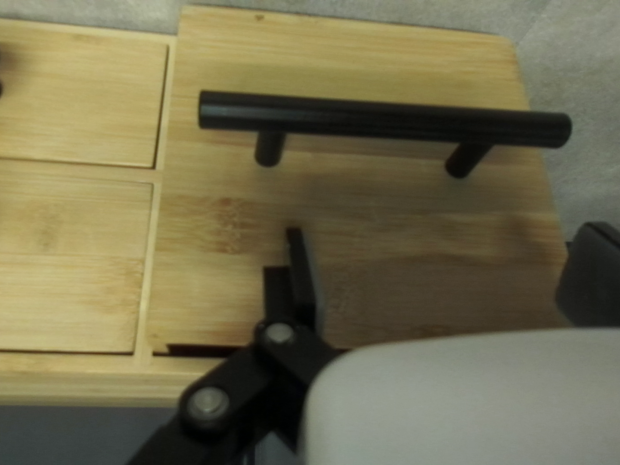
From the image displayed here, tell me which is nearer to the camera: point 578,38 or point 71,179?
point 71,179

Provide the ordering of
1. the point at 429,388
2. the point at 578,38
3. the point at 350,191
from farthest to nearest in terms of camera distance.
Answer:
1. the point at 578,38
2. the point at 350,191
3. the point at 429,388

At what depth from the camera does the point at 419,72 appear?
0.702 ft

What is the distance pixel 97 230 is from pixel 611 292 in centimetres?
17.3

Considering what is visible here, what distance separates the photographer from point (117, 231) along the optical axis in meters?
0.179

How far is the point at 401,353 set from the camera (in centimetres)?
8.2

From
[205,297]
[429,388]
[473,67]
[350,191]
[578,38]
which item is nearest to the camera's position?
[429,388]

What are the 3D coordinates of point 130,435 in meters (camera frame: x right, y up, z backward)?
(-0.171, -0.194, -0.428)

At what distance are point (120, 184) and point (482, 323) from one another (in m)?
0.149

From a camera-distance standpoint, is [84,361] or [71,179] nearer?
[84,361]

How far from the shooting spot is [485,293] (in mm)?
174

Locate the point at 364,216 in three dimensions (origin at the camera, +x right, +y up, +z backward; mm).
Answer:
(20, 6, -178)

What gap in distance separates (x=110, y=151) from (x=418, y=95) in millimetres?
135

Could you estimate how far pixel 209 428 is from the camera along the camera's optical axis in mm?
92

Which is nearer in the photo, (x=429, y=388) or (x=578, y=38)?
(x=429, y=388)

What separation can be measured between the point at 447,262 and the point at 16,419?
0.427 meters

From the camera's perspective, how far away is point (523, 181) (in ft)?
0.649

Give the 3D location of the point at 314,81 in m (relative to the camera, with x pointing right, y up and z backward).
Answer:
(0.002, 0.065, -0.201)

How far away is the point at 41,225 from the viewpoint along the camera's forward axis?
173 millimetres

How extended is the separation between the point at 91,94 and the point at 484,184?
17.2 centimetres

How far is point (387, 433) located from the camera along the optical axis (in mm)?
70

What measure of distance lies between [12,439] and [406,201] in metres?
0.427

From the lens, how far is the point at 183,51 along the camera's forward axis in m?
0.198
